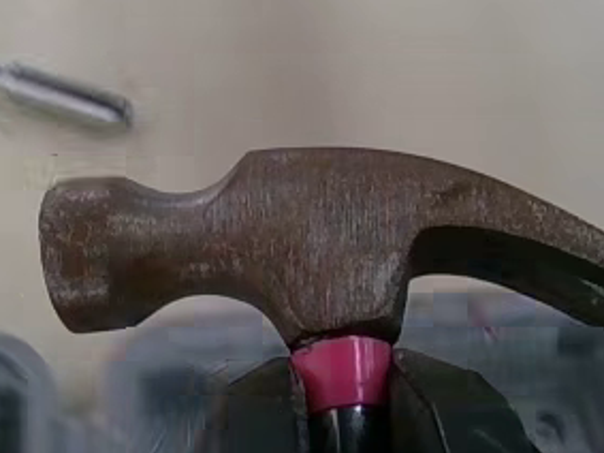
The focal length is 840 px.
what is distance of the hammer at <327, 240> to the camera
Depth: 10.1 cm.

Compute the depth of pixel <447, 321> in camera coordinates.
18.2 cm or so.

What's the z-distance of pixel <139, 167> from the camera?
Pixel <139, 167> sits about 21.1 cm away.

For this image, is the camera closer to pixel <65, 99> or not, when compared with pixel <284, 221>? True or false?
False

Which one is more distant from the lens: pixel <227, 394> or pixel <579, 351>?
Pixel <579, 351>, I'd say.

If you stretched a string from pixel <284, 221> straight to the hammer at <327, 240>, how long would it be?
Straight line: 0.6 cm.

Find the real distance, not the image one, between pixel <65, 99> and pixel <447, 321>.
I get 11.3 cm.

In the actual world, pixel <101, 434> is how far from pixel <579, 351>?
That's roughly 9.8 cm.

